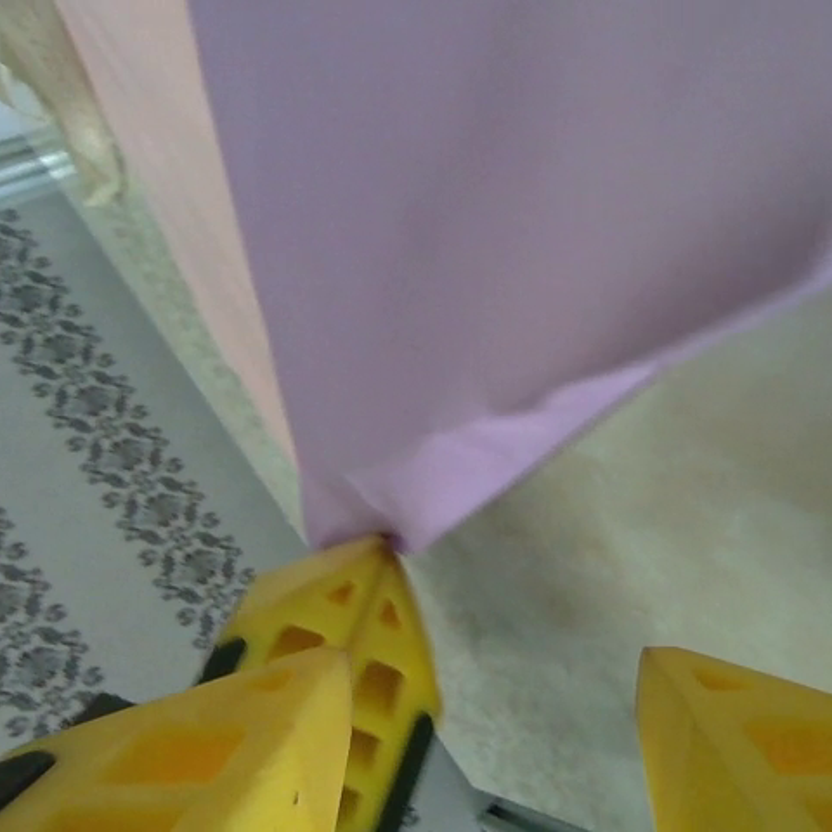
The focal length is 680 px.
jaw tips to the lilac paper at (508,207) forward along the gripper's axis - 5.5 cm
horizontal and vertical gripper correction for the lilac paper - 0.3 cm to the right, then 5.5 cm up
